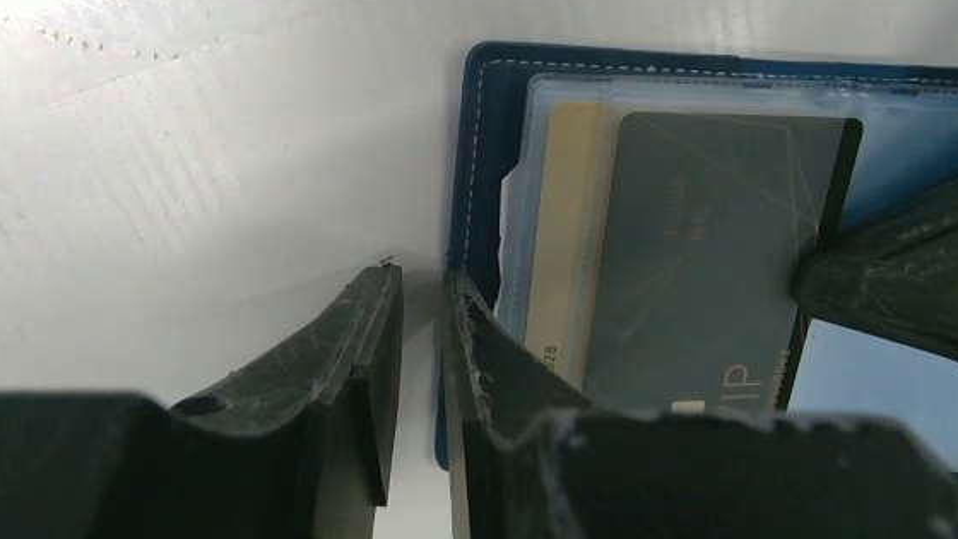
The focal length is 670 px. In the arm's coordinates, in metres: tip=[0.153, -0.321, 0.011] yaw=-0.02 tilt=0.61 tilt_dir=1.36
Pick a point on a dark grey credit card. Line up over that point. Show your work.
Dark grey credit card: pixel (722, 199)
Where the gripper would land: (417, 274)
Gap right in the picture ≈ 0.068 m
Gap up in the picture ≈ 0.017 m
Picture right, in the arm's axes = (cos(yaw), sin(yaw)) = (cos(-0.02), sin(-0.02)) = (1.000, -0.020)
Picture up, in the arm's axes = (-sin(yaw), cos(yaw)) = (0.020, 1.000)
Move = gap right · picture right + gap up · picture up = 0.068 · (1.000, -0.020) + 0.017 · (0.020, 1.000) = (0.068, 0.016) m
New position = tip + move = (0.153, -0.321) + (0.068, 0.016) = (0.221, -0.305) m
Distance to move = √(0.068² + 0.016²) = 0.070 m
Already lined up (within 0.02 m)? 0.070 ≥ 0.02, so no
